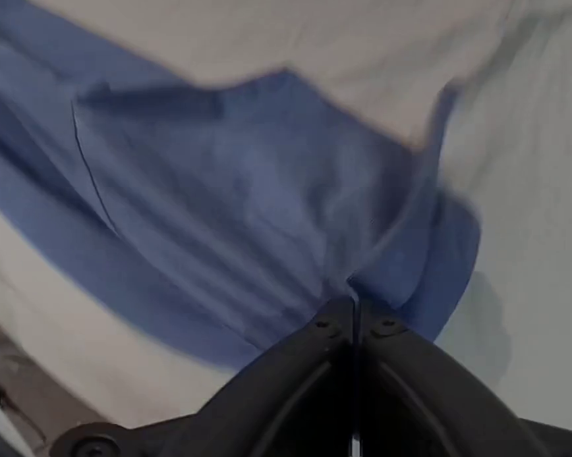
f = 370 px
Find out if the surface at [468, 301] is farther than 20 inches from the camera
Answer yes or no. No
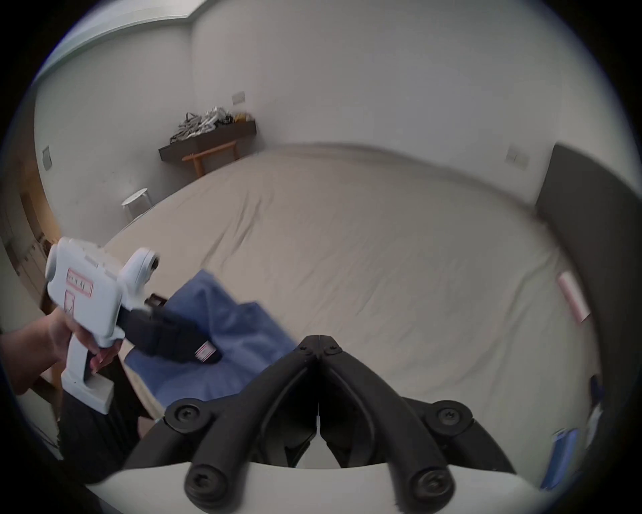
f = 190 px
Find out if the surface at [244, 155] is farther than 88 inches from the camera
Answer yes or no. No
